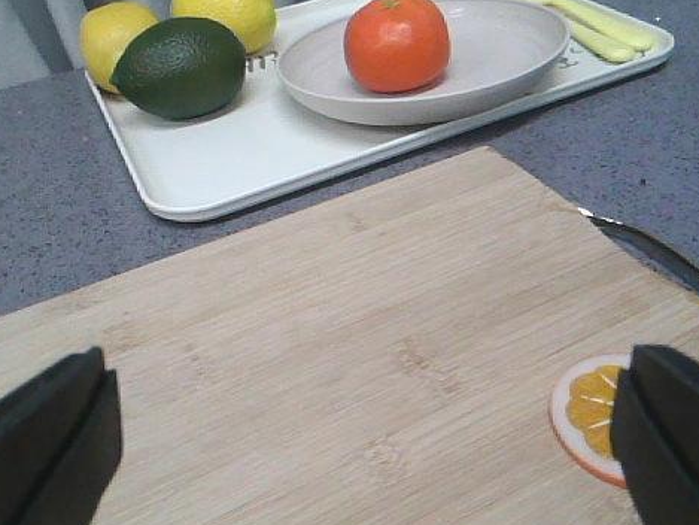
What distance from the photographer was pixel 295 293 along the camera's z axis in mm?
330

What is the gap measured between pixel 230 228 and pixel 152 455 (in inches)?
6.09

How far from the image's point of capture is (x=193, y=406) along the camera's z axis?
284 mm

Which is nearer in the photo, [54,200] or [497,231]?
[497,231]

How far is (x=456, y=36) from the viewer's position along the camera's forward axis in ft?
1.844

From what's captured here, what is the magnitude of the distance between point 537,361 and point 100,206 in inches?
10.49

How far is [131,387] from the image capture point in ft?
0.966

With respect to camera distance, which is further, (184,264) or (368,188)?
(368,188)

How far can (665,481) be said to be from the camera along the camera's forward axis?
10.1 centimetres

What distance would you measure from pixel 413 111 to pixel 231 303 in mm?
168

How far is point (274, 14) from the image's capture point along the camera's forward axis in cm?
55.0

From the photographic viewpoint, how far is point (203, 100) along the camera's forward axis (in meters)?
0.472

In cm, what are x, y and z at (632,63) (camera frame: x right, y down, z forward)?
(18.8, -13.2, 48.2)

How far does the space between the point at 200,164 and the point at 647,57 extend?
30.4 centimetres

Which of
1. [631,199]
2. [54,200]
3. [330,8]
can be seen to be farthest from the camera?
[330,8]

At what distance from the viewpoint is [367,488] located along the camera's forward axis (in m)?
0.249

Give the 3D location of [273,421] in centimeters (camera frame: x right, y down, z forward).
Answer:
(-2.8, 5.8, 27.5)

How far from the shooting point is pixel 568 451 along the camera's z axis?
25.1 centimetres

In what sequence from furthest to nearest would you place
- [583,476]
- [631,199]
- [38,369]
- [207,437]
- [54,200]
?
[54,200] → [631,199] → [38,369] → [207,437] → [583,476]

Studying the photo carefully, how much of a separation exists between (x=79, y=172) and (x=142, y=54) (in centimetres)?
8.3

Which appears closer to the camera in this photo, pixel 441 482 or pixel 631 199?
pixel 441 482

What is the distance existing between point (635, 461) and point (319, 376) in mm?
188

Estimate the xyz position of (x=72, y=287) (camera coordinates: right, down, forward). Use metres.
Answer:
(-0.137, 0.012, 0.370)
